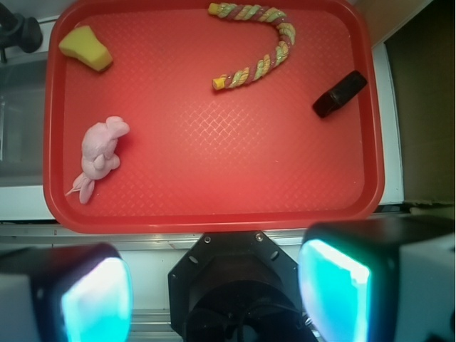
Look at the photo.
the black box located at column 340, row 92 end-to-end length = 6.3 centimetres.
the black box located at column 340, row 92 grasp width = 2.4 centimetres.
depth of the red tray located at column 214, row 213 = 27.7 centimetres.
